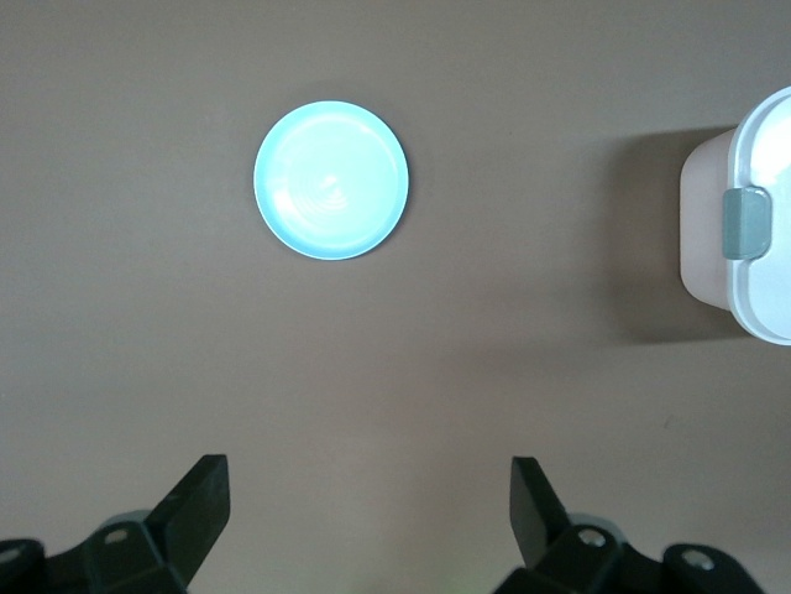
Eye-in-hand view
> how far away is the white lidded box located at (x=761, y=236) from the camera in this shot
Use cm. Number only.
43.2
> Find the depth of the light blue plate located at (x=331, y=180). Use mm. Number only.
583
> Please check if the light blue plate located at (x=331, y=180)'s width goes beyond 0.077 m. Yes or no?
yes
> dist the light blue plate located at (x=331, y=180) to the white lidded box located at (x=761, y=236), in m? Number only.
0.448
